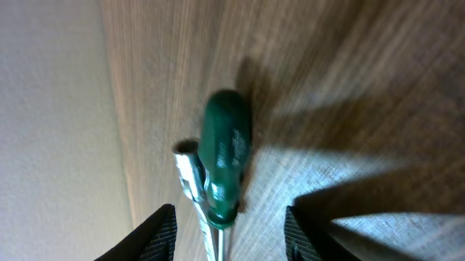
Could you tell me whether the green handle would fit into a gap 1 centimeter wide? No
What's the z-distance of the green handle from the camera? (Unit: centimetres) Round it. 9
